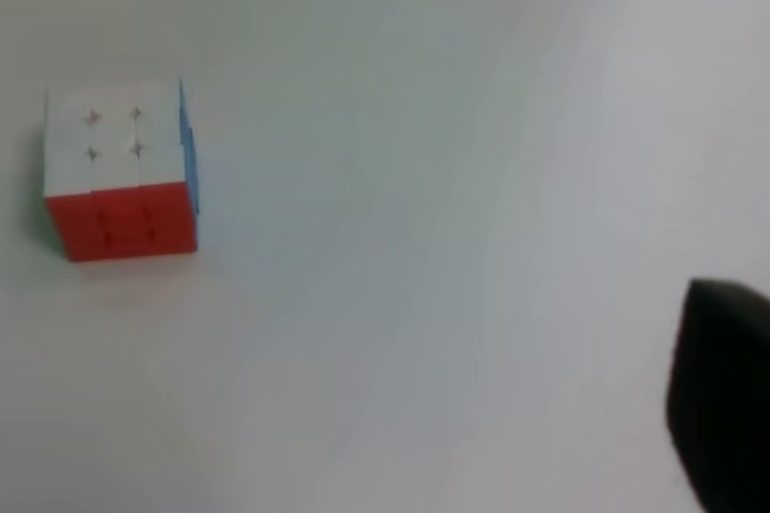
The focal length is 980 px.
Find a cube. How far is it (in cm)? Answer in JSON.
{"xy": [121, 157], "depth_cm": 37.7}
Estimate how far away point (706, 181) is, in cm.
42.2
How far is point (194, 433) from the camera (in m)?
0.363
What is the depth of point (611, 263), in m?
0.400
